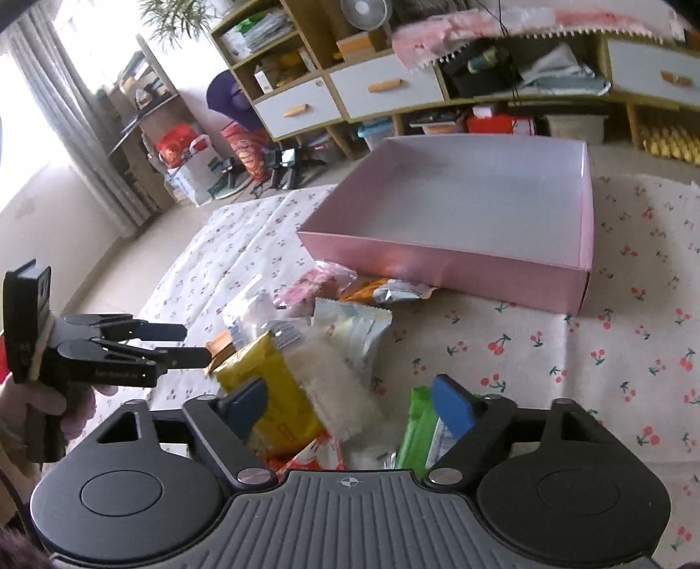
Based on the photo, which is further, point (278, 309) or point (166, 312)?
point (166, 312)

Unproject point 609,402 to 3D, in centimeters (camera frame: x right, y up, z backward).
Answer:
(15.9, -6.2, -14.7)

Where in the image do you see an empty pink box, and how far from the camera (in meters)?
[437,262], 0.230 meters

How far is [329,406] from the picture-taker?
182 millimetres

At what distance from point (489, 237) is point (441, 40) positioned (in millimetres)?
824

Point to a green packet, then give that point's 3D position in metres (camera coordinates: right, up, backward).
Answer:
(418,429), at (0.034, -0.064, -0.155)

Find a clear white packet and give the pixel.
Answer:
[341, 385]

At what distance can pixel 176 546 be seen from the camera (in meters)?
0.034

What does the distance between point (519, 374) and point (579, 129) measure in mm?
1010

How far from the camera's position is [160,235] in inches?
73.51

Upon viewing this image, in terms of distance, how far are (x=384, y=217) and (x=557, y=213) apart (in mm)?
182

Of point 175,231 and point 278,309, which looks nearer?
point 278,309

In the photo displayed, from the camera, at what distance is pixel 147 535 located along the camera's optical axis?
34mm

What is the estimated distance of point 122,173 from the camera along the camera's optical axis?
1907mm

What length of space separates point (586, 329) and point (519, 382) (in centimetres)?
6.4

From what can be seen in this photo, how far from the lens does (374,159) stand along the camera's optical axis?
373 mm

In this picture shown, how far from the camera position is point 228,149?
160.7 cm

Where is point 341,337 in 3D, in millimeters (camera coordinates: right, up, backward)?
(-6, -25, -229)

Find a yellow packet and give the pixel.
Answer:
(271, 394)

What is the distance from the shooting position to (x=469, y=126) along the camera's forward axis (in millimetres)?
897

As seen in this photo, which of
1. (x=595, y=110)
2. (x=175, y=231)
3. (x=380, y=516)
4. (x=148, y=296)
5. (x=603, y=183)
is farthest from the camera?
(x=175, y=231)
